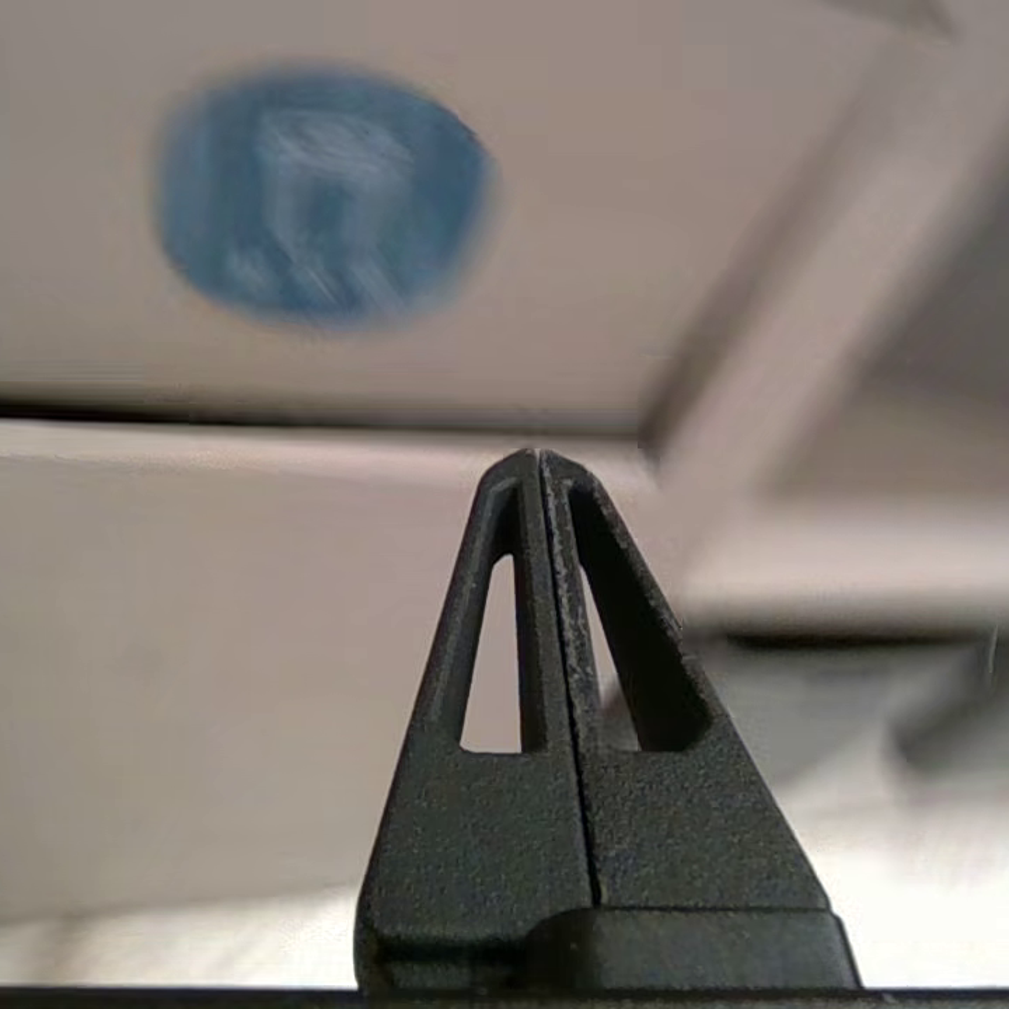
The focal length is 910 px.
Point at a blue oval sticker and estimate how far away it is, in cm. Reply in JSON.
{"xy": [321, 198], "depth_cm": 27.3}
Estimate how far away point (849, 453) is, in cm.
60.4
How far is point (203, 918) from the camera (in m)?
0.744
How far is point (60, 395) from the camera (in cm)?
33.2
